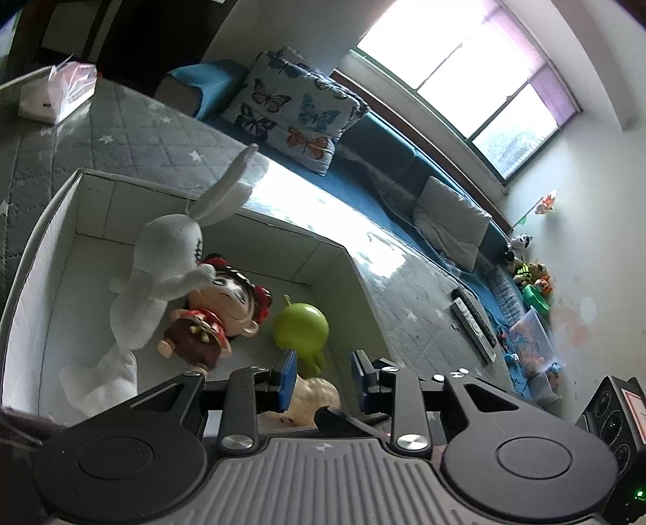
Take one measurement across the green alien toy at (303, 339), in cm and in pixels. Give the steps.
True size ≈ 4.7 cm
Endpoints: (272, 328), (324, 347)
Size in the image = √((324 - 272)² + (347 - 328)²) = 55 px
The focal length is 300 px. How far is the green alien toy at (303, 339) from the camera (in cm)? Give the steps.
Depth = focal length · true size / size in the image = 300 · 4.7 / 55 = 25.6 cm
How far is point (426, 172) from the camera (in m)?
1.796
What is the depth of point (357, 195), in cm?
153.7
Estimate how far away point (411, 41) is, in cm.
179.9
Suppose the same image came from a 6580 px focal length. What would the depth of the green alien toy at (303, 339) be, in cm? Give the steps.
Depth = focal length · true size / size in the image = 6580 · 4.7 / 55 = 562.3 cm
